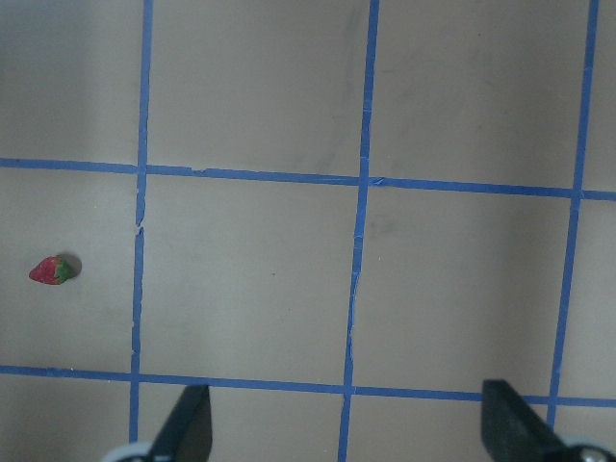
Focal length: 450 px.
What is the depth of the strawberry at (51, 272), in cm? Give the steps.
Actual size ≈ 3.1 cm
Opposite edges: (41, 261), (60, 283)
Size in the image = √((60 − 41)² + (283 − 261)²) = 29 px
Depth = focal length × actual size ÷ size in the image = 450 × 3.1 ÷ 29 = 48.1 cm
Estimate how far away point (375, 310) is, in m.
0.501
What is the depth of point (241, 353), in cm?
50.4
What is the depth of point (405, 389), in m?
0.508
